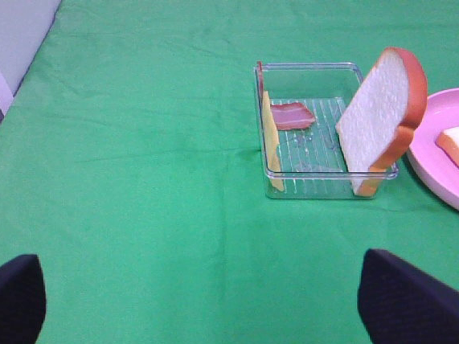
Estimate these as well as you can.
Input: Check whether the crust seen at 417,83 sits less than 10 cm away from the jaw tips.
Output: No.
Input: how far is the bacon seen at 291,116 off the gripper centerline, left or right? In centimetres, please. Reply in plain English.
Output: The off-center distance of the bacon seen at 291,116 from the gripper centerline is 12.3 cm to the right.
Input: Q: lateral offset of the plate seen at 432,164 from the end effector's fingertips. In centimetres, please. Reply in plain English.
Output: The off-center distance of the plate seen at 432,164 from the gripper centerline is 26.8 cm to the right.
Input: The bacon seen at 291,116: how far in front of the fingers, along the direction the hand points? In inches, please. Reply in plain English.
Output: Moving straight along its axis, the tool tip reaches the level of the bacon seen at 291,116 after 16.0 in.
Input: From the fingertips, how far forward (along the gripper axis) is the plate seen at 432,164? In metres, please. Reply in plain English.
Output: To be level with the plate seen at 432,164, the gripper must still advance 0.326 m.
